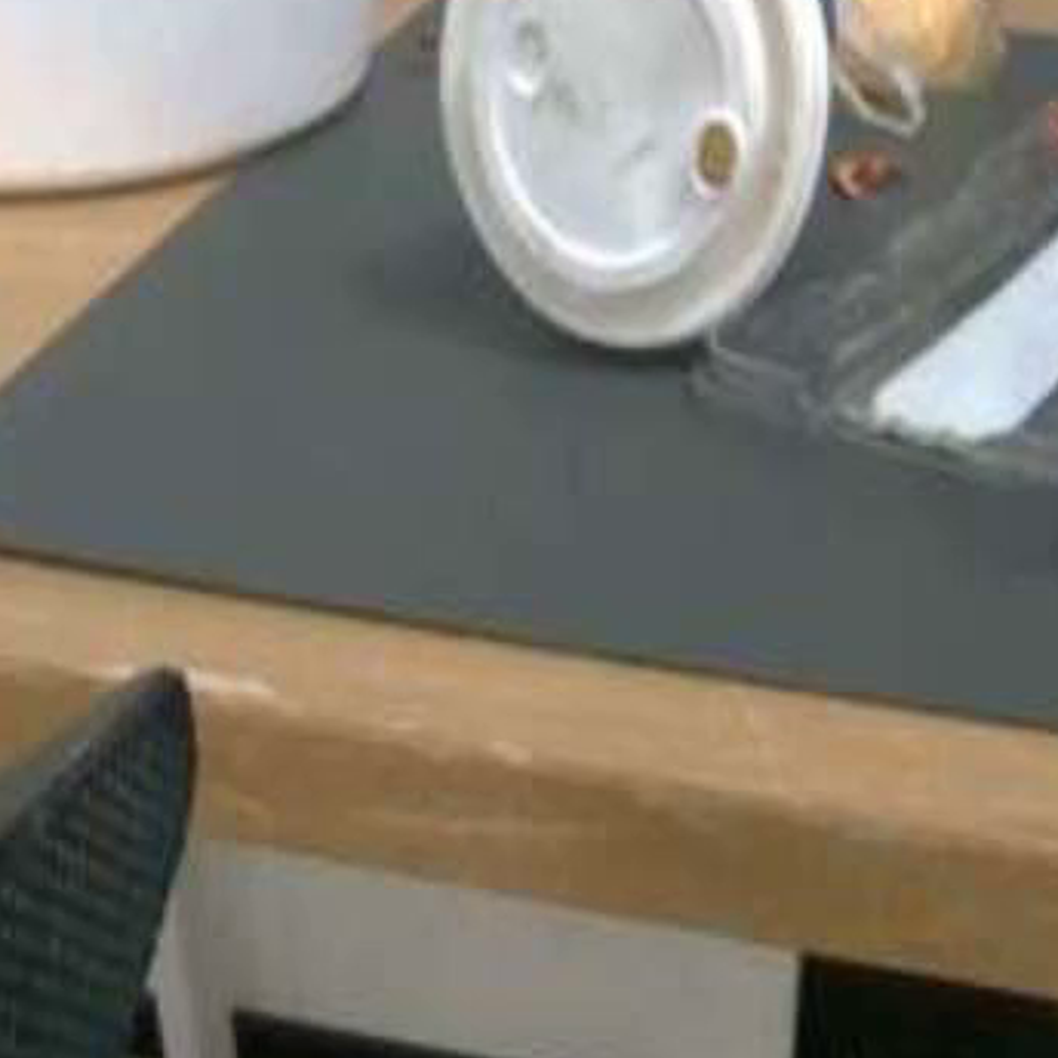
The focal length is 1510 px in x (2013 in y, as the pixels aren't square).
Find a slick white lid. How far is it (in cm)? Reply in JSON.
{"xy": [638, 78], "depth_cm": 32.8}
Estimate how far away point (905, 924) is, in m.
0.237
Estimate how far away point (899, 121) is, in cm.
49.1
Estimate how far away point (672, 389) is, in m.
0.339
